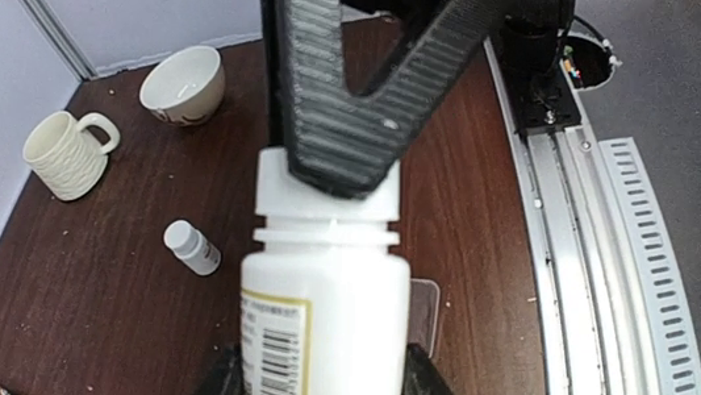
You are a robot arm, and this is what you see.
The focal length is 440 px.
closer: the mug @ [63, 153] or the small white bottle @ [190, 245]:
the small white bottle
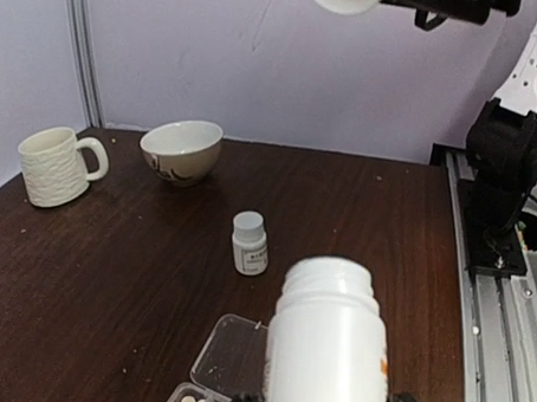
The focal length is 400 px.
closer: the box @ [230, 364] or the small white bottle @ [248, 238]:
the box
